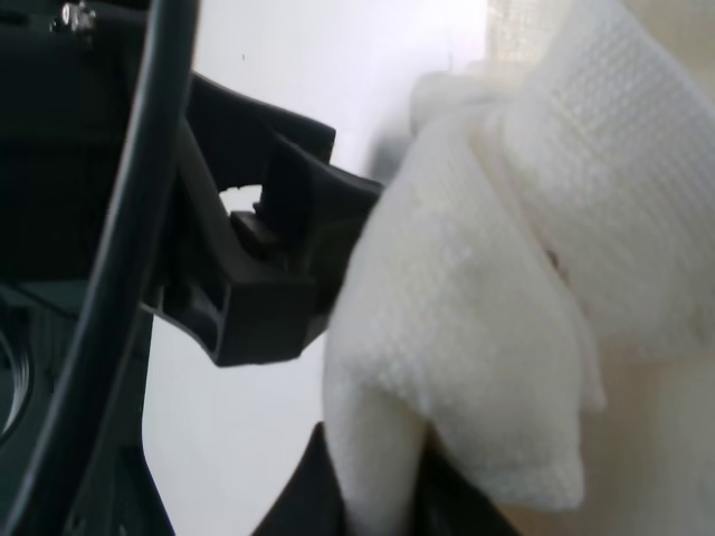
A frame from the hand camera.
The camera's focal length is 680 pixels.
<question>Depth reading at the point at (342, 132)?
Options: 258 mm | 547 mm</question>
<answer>258 mm</answer>
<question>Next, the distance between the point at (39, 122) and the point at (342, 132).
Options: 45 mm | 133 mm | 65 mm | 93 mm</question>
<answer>133 mm</answer>
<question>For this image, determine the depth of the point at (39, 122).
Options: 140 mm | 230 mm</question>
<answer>140 mm</answer>
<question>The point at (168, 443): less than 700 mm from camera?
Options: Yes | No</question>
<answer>Yes</answer>
